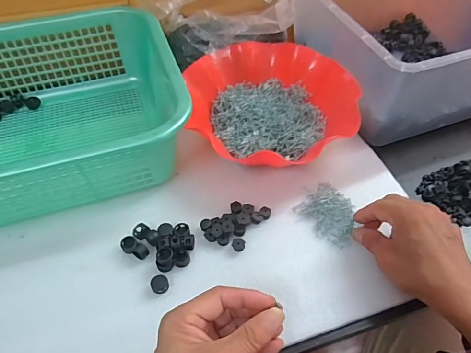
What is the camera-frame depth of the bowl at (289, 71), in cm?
49.4
